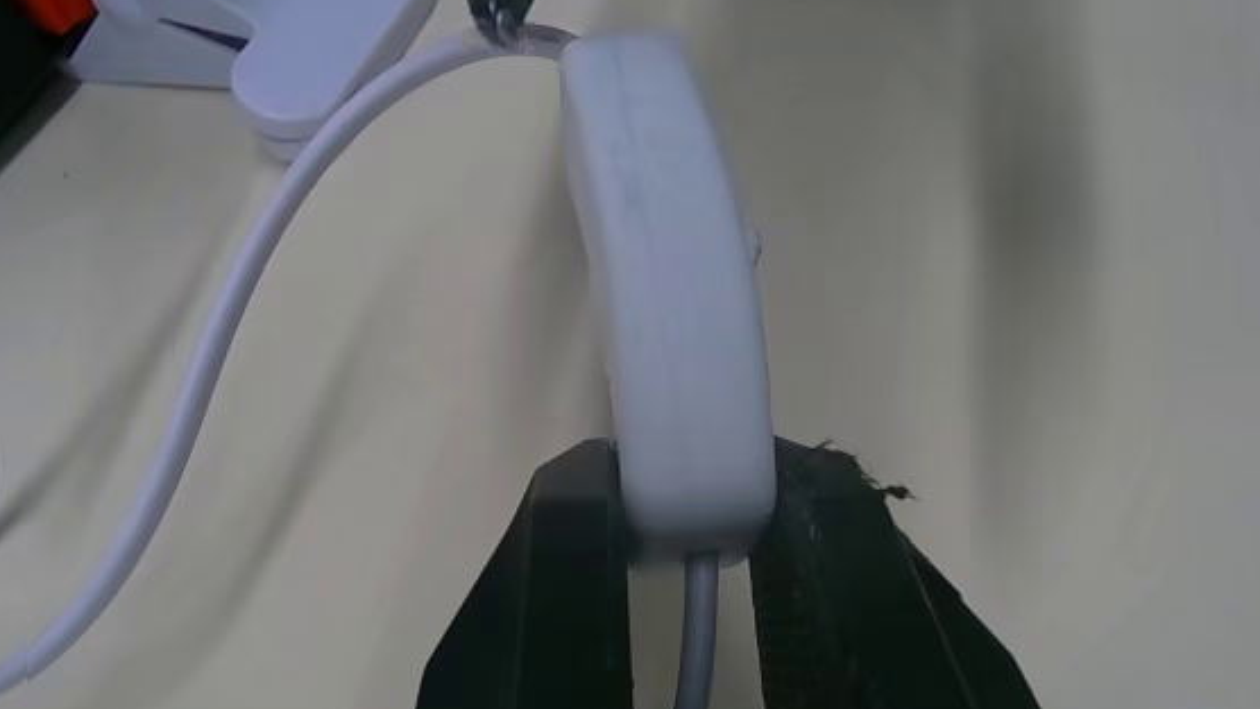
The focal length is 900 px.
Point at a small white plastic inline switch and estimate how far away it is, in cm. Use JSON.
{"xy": [669, 243], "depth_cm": 7.9}
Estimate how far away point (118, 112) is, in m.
0.234
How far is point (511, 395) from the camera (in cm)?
16.8
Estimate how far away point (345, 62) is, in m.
0.206
